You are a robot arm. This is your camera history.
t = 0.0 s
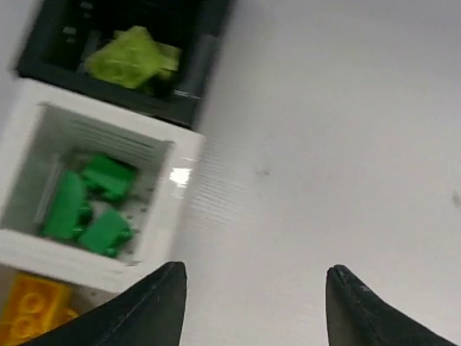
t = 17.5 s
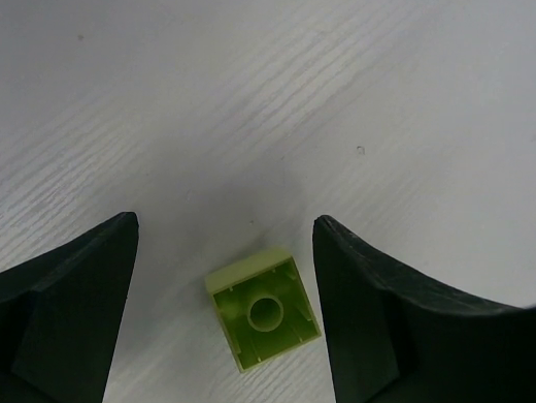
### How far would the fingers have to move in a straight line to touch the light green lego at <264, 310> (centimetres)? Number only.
3.4

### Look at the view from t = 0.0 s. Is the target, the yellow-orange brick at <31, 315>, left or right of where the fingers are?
left

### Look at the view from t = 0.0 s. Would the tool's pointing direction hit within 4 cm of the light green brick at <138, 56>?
No.

